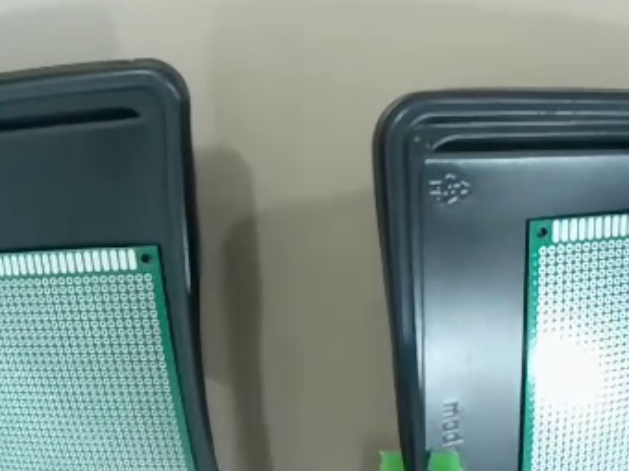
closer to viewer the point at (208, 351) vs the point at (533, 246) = the point at (533, 246)
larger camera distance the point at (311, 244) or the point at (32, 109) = the point at (311, 244)
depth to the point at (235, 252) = 17.4 centimeters
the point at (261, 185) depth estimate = 16.9 centimeters
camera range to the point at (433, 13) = 15.6 centimeters
